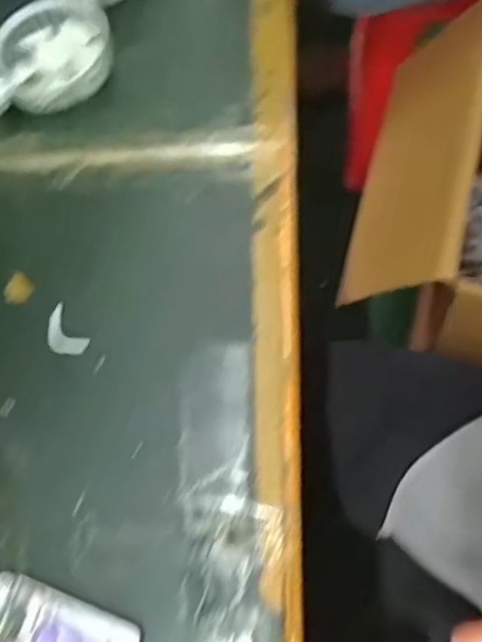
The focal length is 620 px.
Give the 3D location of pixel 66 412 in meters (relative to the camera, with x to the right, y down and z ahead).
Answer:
(-0.115, 0.061, 0.406)

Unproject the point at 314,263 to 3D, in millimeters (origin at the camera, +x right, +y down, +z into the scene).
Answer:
(136, -109, 1151)

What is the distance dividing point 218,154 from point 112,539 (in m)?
0.275

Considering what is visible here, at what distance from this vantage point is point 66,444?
39.9 centimetres

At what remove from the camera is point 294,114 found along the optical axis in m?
0.455

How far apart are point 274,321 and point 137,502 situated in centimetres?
14.5

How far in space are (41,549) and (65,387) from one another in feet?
0.335

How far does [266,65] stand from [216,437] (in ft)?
0.915

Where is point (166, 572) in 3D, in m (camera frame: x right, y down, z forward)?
(-0.045, 0.150, 0.369)

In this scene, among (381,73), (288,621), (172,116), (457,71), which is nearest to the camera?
(288,621)

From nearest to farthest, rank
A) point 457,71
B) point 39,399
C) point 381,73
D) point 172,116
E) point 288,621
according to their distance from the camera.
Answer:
point 288,621 → point 39,399 → point 172,116 → point 457,71 → point 381,73

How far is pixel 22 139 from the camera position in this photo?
472 mm

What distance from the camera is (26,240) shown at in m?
0.443

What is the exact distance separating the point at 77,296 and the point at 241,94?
7.60 inches

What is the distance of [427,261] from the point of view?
2.499 feet

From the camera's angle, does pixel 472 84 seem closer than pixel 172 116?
No

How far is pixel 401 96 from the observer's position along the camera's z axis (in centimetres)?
74.7

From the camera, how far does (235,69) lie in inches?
18.25

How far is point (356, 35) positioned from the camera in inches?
40.61

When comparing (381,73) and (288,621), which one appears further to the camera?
(381,73)

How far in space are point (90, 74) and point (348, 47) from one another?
28.64 inches

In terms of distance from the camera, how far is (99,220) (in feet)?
1.421

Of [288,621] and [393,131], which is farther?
[393,131]
